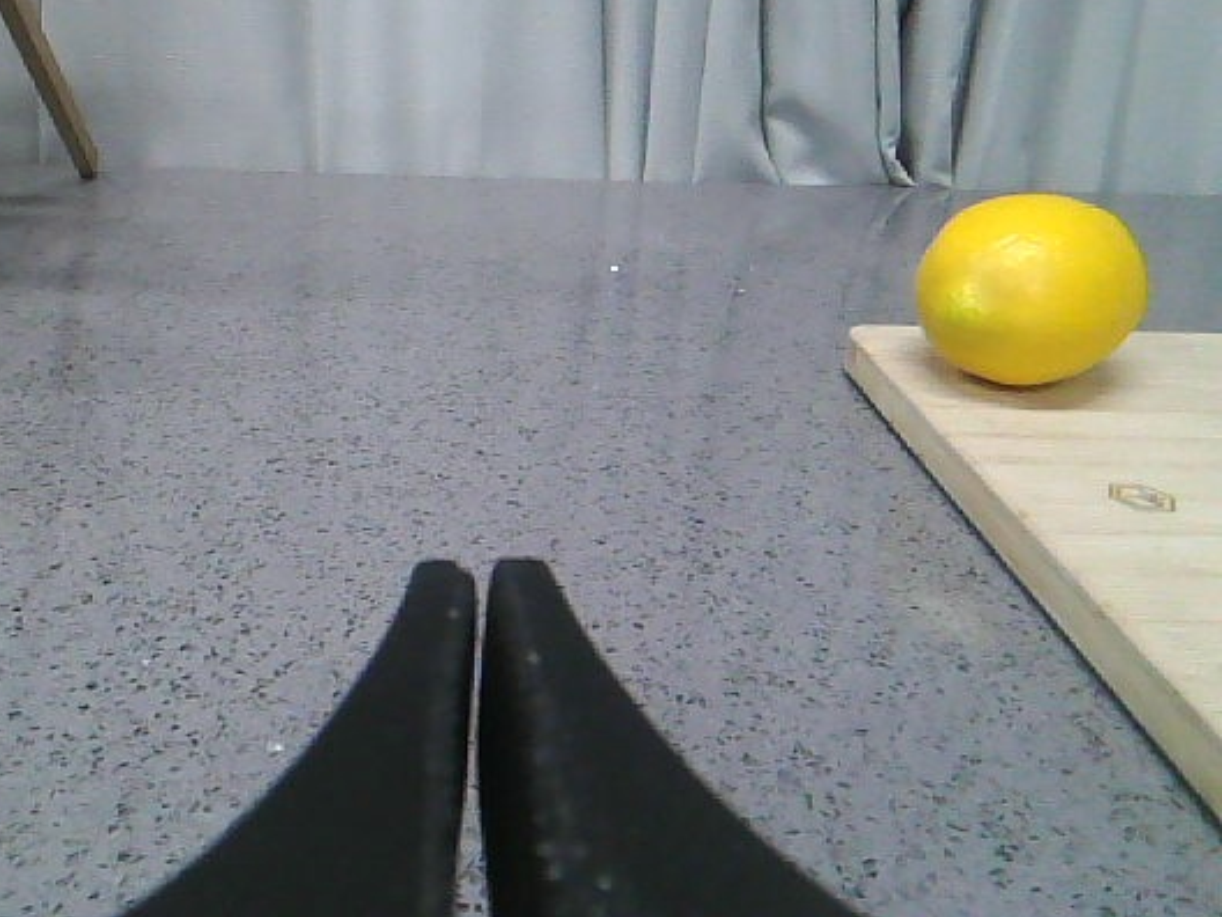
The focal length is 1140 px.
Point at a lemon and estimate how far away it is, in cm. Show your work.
Location: (1031, 285)
Opposite edges: (1033, 193), (1033, 385)
Apparent size = 385 - 193 = 192 px
Real size: about 6.6 cm
Depth = focal length * real size / apparent size = 1140 * 6.6 / 192 = 39.2 cm
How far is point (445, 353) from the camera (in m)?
0.46
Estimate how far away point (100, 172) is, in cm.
73.2
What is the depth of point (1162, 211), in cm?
72.5
